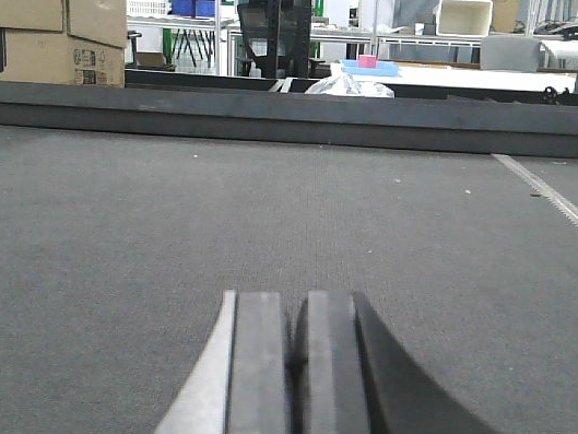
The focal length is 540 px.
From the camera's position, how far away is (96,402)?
1.053 feet

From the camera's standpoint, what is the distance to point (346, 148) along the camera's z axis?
2.927 ft

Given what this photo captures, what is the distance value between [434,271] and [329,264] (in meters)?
0.097

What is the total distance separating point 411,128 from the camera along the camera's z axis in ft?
2.988

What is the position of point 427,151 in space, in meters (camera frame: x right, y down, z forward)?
(0.234, -0.111, 0.908)

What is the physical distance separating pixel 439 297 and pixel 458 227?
16.2cm

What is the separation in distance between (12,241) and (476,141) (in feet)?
2.345

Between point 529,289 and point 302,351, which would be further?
point 529,289

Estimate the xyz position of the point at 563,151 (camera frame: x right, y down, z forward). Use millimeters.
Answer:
(459, -110, 906)

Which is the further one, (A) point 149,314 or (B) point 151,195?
(B) point 151,195

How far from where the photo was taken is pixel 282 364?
0.091m

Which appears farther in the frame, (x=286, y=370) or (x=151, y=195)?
(x=151, y=195)

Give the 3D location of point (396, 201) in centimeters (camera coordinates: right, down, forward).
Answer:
(13.2, -1.9, 66.7)

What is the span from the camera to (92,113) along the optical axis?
0.933 metres

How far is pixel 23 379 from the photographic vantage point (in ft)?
1.118

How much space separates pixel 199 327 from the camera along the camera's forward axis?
1.318 feet

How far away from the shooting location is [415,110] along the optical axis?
35.36 inches

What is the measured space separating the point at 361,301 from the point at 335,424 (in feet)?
0.106

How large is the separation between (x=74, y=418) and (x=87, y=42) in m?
0.846

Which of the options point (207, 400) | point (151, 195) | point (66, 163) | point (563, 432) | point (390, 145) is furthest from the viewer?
point (390, 145)

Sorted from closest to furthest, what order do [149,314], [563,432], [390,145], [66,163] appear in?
1. [563,432]
2. [149,314]
3. [66,163]
4. [390,145]

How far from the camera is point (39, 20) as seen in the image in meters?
0.908

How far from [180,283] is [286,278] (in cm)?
8.9
